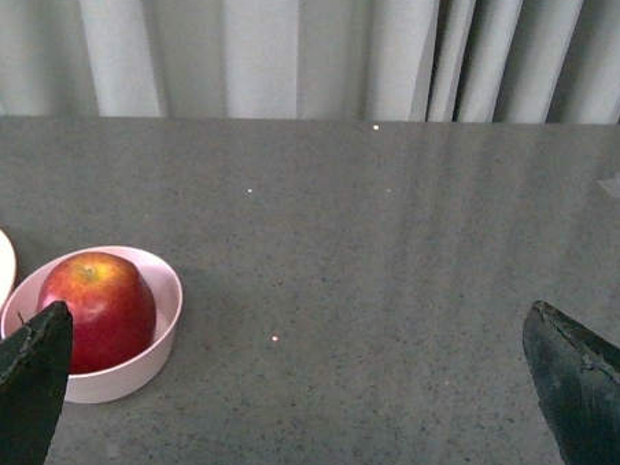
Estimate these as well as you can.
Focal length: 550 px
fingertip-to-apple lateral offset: 4.1 inches left
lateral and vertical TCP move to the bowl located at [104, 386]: 4.1 inches left, 8.3 inches down
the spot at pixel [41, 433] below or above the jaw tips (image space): below
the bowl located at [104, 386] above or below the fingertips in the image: below
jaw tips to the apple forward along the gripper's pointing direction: 7.7 inches
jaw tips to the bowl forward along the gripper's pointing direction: 6.5 inches
